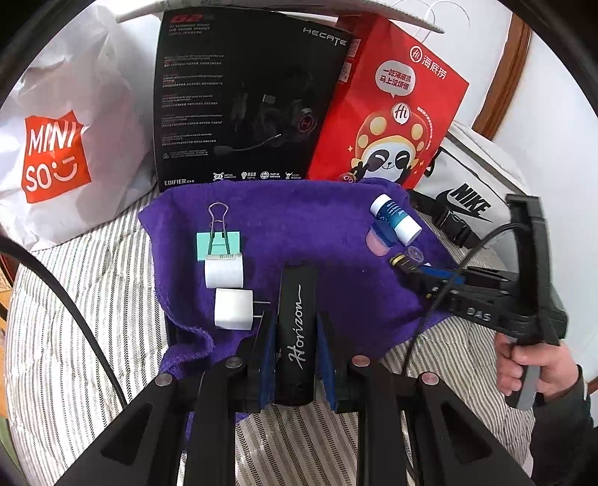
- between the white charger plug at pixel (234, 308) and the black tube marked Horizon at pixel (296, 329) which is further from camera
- I think the white charger plug.
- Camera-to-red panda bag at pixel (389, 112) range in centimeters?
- I'd say 25 cm.
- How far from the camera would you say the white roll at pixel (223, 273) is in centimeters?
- 18 cm, roughly.
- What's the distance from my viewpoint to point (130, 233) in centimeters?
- Depth: 21 cm.
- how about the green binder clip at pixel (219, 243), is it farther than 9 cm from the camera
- yep
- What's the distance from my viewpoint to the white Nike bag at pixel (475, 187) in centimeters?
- 33 cm, roughly.
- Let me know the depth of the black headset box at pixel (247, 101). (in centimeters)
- The camera is 20 cm from the black headset box at pixel (247, 101).
